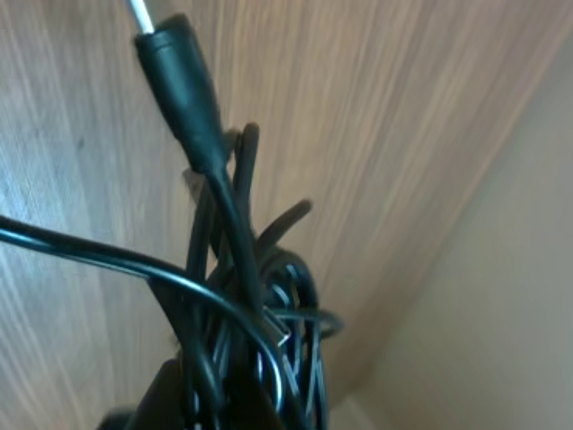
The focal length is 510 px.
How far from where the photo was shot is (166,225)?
0.311m

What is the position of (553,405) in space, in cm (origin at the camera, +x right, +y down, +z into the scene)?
(33.0, 23.9, 68.4)

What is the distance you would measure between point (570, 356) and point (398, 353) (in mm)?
292

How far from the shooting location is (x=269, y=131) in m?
0.313

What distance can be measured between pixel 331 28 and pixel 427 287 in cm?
55.3

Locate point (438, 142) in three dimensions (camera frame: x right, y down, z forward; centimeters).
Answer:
(13.4, -6.6, 47.7)

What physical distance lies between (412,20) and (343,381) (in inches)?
27.56

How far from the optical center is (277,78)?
0.287 m

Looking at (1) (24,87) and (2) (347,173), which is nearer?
(1) (24,87)

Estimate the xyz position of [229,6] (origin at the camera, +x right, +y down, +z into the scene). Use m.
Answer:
(-0.027, -0.097, 0.233)

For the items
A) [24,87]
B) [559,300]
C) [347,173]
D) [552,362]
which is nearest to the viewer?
[24,87]

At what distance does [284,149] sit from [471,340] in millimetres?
530

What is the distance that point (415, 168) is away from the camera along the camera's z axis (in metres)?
0.485

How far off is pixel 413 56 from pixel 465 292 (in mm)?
446

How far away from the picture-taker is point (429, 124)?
442mm

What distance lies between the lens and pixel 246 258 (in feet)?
0.315

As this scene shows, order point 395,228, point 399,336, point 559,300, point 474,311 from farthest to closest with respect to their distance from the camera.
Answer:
point 399,336 > point 474,311 > point 559,300 > point 395,228

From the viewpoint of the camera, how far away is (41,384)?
1.116ft

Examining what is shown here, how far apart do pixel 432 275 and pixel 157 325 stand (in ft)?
1.552

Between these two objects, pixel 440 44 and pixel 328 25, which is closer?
pixel 328 25

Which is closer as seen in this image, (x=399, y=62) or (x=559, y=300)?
(x=399, y=62)

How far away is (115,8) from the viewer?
19.6cm

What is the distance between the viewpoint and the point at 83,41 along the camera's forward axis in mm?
196
